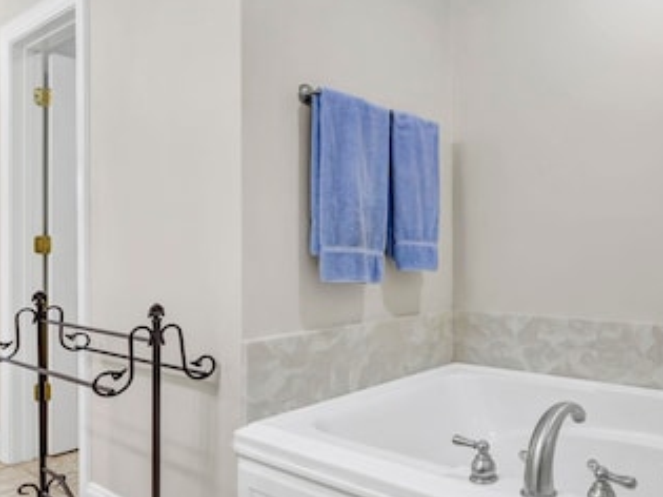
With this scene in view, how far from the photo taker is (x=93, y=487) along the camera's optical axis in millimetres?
2567

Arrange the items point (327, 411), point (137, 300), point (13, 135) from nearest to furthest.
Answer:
point (327, 411)
point (137, 300)
point (13, 135)

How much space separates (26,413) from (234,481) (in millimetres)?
1765

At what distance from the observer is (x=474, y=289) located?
8.33ft

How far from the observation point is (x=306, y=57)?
80.7 inches

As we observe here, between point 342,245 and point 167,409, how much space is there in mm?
814

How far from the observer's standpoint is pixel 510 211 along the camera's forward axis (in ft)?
7.87

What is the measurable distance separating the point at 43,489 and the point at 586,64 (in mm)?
2583

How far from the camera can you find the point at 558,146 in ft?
7.28

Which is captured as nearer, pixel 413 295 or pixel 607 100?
pixel 607 100

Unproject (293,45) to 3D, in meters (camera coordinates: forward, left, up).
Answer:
(2.02, 0.10, 0.66)

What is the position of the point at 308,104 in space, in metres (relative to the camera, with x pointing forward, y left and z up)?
(2.04, 0.06, 0.48)

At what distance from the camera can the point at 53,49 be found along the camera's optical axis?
328 cm

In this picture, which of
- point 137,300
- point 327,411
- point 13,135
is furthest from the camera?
point 13,135

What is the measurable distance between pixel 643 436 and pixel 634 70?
4.28ft

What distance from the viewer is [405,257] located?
7.45 feet

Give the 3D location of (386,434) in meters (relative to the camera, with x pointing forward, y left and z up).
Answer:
(2.04, -0.20, -0.64)

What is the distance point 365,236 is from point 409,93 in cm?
70

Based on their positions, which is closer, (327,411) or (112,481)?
(327,411)

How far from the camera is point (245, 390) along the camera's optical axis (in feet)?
6.16

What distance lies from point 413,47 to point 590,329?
136 centimetres

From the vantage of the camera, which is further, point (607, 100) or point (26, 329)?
point (26, 329)

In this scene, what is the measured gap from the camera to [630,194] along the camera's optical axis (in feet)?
6.54
